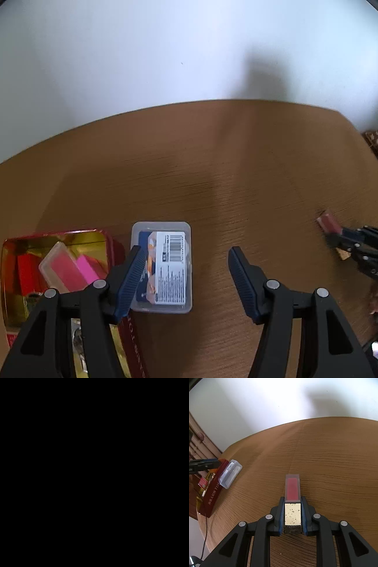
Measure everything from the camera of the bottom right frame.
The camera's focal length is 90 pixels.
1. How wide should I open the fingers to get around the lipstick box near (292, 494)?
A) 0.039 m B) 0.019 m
B
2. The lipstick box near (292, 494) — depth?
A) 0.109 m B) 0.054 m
A
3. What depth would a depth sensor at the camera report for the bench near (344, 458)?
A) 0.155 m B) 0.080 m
A
